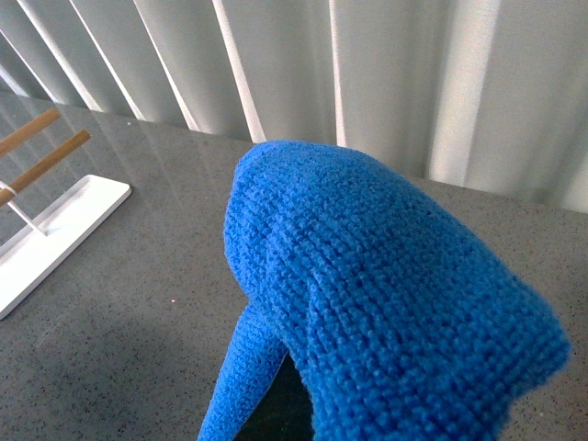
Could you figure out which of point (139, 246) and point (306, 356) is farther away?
point (139, 246)
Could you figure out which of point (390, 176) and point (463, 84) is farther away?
point (463, 84)
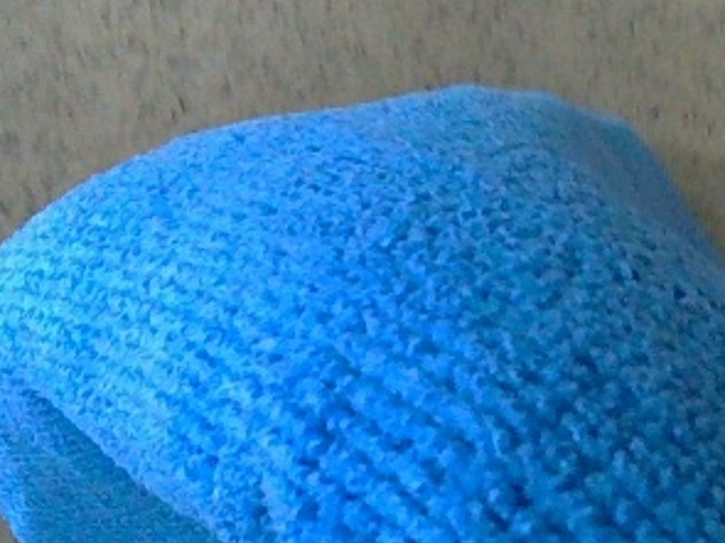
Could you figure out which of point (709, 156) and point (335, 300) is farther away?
point (709, 156)
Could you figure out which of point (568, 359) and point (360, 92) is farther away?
point (360, 92)
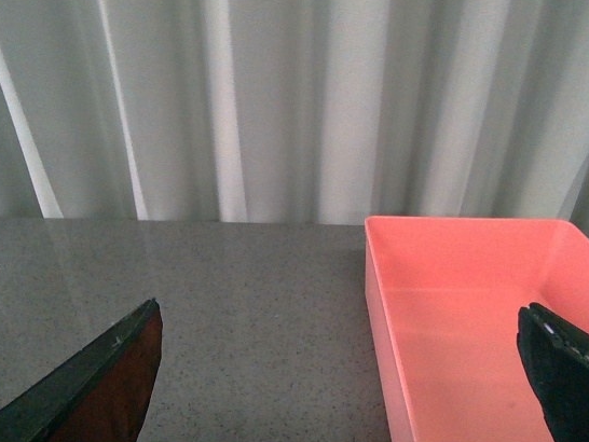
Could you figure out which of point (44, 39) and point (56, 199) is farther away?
point (56, 199)
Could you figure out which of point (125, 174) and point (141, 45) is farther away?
point (125, 174)
